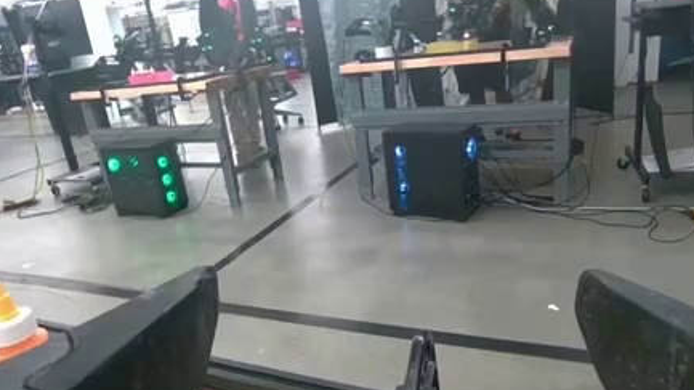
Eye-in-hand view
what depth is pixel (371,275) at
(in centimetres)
roughly 225 cm
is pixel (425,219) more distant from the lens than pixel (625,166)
no
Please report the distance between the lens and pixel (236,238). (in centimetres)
roughly 271 cm
